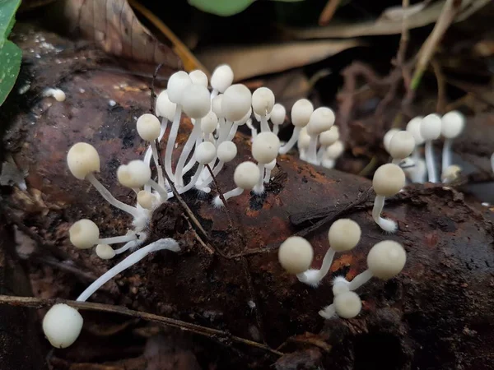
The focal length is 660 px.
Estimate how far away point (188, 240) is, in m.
0.121
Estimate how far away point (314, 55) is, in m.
0.185
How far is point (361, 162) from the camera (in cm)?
18.6
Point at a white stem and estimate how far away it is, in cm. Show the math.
Position in the image: (128, 264)
Opposite edges: (76, 299), (171, 238)
Span in the image = sqrt((171 - 76)**2 + (299 - 238)**2) = 113 px
Physical span ~ 2.0 cm
Distance = focal length * physical span / span in the image = 660 * 2.0 / 113 = 11.7 cm
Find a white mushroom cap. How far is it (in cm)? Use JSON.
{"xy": [62, 325], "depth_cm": 10.6}
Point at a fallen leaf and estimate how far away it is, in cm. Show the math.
Position in the image: (272, 54)
Opposite edges: (203, 62), (358, 44)
Span in the image = sqrt((358 - 203)**2 + (62 - 44)**2) = 156 px
Physical span ~ 4.3 cm
Distance = focal length * physical span / span in the image = 660 * 4.3 / 156 = 18.2 cm
